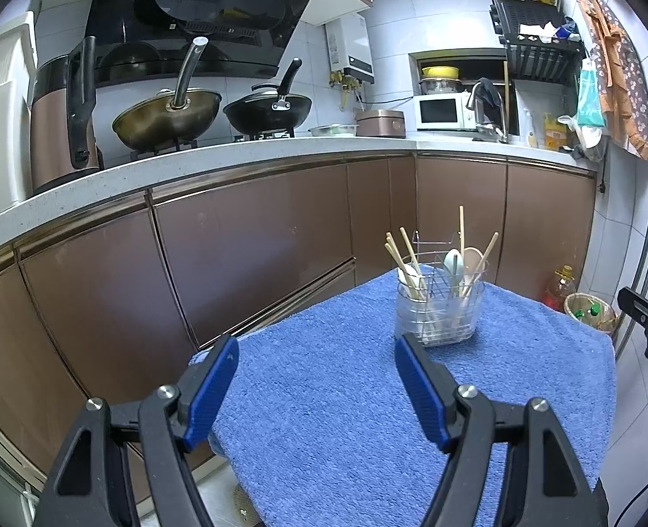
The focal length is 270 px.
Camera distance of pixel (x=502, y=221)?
Roughly 102.0 cm.
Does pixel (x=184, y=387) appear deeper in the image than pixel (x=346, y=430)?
No.
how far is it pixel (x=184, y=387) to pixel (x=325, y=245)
Roughly 69.5 cm.
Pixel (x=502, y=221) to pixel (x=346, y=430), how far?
Roughly 114.4 cm.
